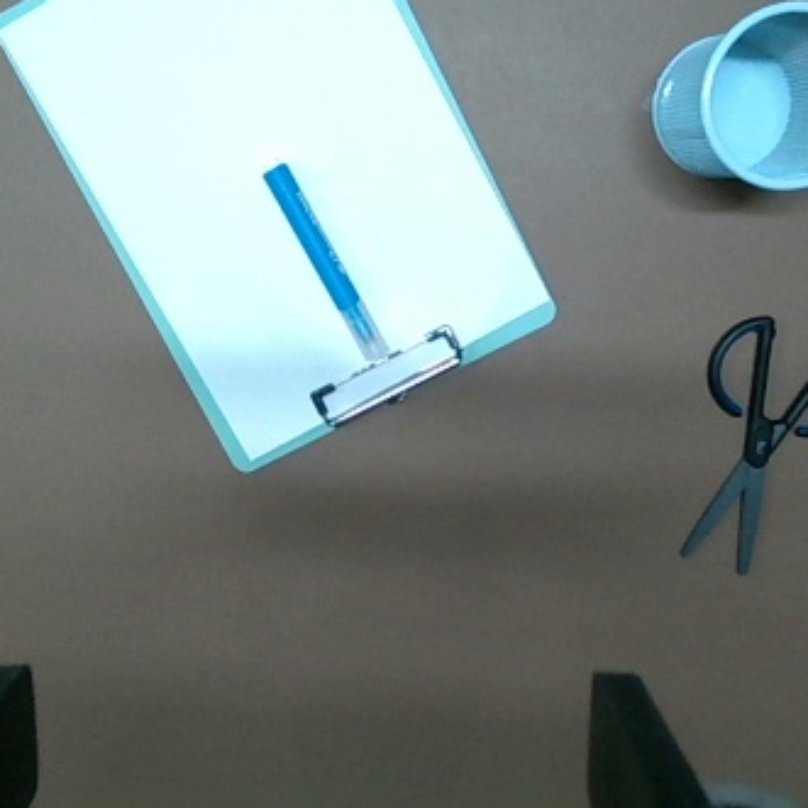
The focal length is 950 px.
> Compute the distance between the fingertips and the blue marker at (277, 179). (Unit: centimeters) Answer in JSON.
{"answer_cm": 42.6}
